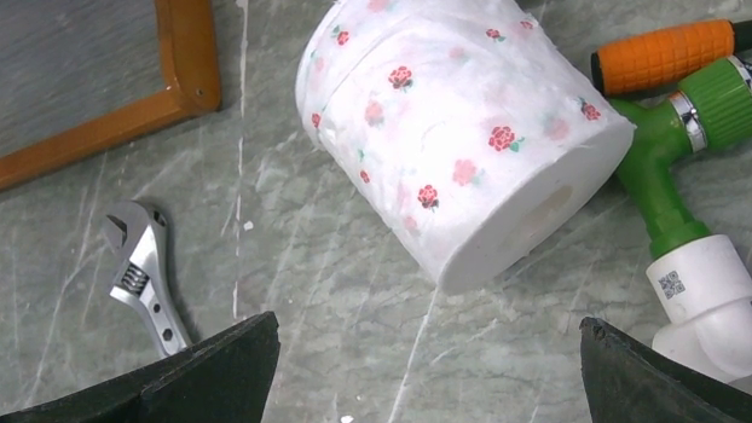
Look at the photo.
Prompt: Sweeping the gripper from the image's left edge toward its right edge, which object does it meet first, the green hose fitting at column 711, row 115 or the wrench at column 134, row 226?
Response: the wrench

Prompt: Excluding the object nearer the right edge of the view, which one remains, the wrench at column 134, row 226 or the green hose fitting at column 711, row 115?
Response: the wrench

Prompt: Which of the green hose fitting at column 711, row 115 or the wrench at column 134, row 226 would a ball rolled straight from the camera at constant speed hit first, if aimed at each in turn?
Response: the green hose fitting

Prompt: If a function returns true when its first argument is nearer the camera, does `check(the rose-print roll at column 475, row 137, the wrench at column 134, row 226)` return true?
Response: yes

